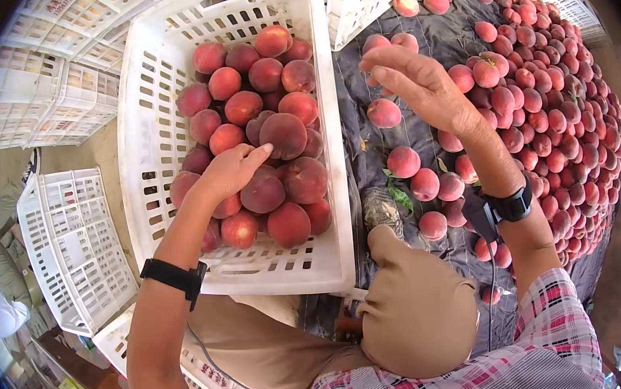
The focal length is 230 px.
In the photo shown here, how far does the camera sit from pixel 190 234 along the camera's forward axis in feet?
0.738

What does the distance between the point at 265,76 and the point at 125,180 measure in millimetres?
317

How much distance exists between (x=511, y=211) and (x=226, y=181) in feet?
1.142

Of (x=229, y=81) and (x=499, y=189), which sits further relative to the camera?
(x=229, y=81)

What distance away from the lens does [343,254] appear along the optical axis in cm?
28.1

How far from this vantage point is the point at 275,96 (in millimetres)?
461

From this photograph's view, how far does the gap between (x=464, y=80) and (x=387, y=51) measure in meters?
0.447

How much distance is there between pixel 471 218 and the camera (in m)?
0.233

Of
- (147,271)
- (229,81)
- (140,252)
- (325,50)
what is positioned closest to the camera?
(147,271)

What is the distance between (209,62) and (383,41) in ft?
1.361

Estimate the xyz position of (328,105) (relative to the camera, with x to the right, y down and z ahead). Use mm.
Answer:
(20, -104, 259)

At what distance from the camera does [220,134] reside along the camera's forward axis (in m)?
0.431

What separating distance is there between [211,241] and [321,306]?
367 mm

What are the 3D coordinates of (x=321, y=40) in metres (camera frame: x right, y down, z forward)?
(0.013, -0.195, 0.249)

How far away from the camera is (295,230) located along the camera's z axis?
15.54 inches

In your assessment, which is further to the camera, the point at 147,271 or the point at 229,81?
the point at 229,81

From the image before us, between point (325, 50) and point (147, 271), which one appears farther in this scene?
point (325, 50)

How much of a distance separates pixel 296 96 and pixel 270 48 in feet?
0.436

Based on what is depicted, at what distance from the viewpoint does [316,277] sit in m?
0.300

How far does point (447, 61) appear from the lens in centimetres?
51.4

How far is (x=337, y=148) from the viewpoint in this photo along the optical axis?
26.5cm

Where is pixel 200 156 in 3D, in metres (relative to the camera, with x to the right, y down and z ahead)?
(-0.226, -0.081, 0.441)

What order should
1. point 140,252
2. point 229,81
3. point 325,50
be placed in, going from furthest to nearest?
1. point 229,81
2. point 140,252
3. point 325,50
